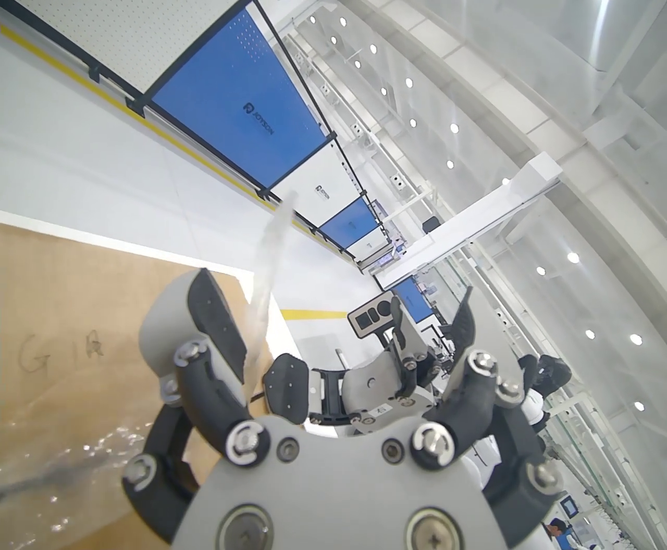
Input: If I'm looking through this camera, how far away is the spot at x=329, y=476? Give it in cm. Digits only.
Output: 5
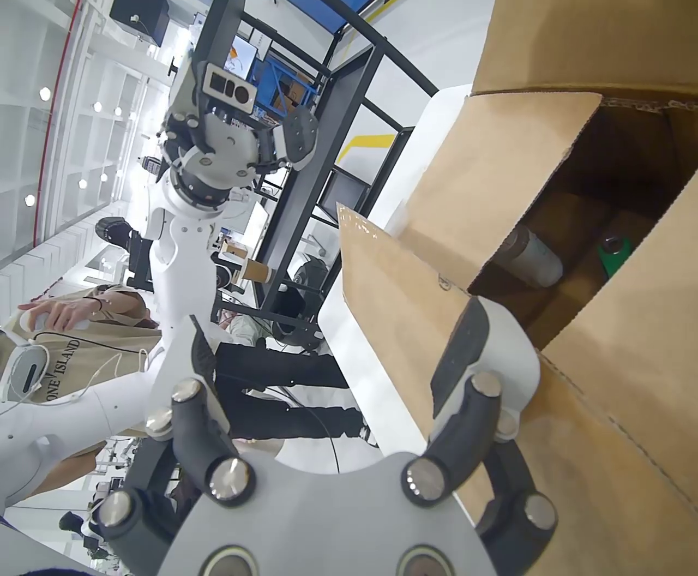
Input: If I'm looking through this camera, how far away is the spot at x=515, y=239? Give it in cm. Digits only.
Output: 21
